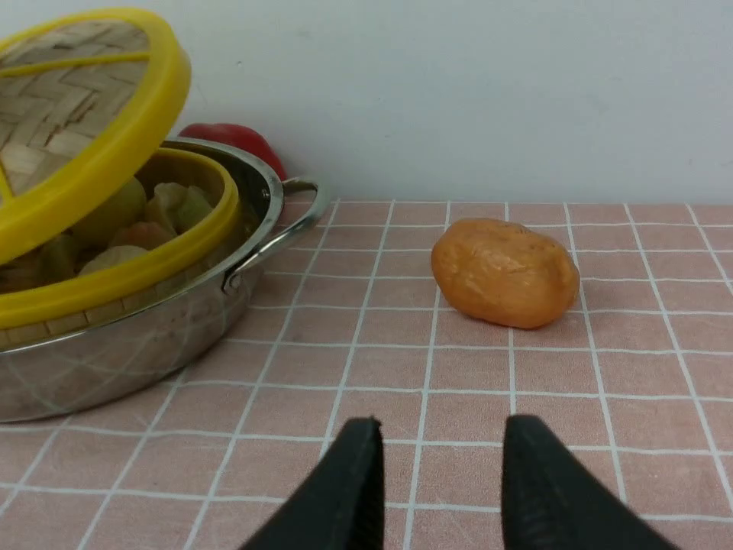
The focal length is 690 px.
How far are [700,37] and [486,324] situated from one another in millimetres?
219

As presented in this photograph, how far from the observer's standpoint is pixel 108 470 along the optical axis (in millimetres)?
288

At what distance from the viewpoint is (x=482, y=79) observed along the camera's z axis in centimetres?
44.0

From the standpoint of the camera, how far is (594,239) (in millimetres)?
416

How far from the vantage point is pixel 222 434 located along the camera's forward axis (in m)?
0.30

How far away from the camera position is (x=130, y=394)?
0.33 metres

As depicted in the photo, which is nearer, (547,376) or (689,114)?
(547,376)

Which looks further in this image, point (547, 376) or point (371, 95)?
point (371, 95)

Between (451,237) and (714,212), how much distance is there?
0.20 m

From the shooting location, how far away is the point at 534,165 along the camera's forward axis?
1.534 ft

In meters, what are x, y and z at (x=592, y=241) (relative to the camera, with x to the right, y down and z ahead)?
(0.137, -0.020, 0.414)

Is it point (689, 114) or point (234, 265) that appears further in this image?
point (689, 114)

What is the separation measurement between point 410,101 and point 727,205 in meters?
0.22

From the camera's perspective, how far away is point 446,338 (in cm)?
34.5

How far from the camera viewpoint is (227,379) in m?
0.33

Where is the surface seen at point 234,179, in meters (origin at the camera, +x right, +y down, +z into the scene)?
(-0.069, -0.050, 0.365)

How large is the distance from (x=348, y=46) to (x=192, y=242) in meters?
0.20

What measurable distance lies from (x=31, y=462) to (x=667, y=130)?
39.9 cm

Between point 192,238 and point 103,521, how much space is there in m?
0.12

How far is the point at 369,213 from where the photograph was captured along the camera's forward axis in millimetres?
468

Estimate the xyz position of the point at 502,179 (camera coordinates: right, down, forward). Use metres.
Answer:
(0.095, -0.066, 0.478)
